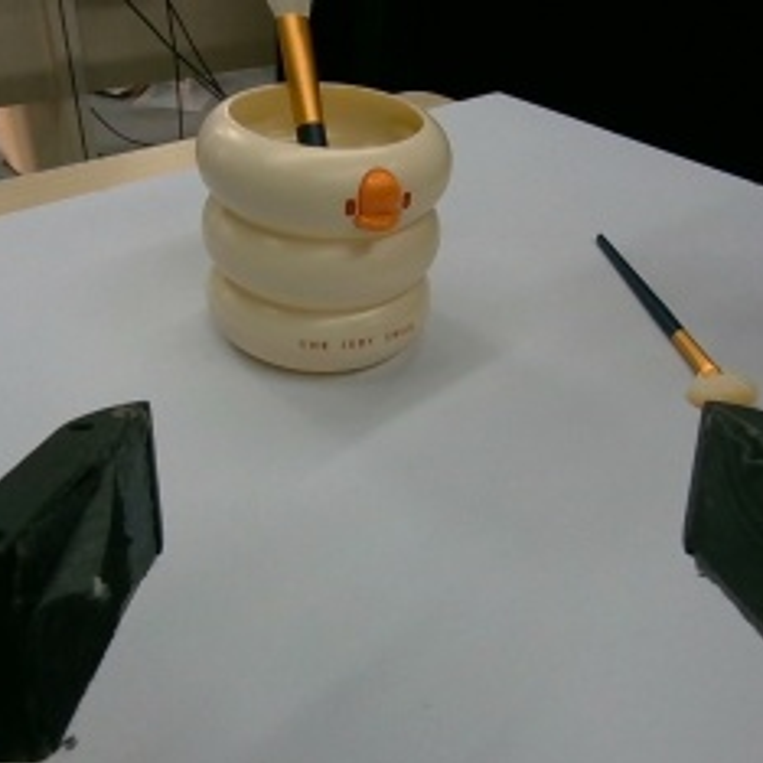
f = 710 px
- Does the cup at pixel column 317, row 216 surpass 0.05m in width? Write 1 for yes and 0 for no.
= 1
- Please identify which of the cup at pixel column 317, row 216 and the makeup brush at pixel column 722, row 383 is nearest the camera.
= cup
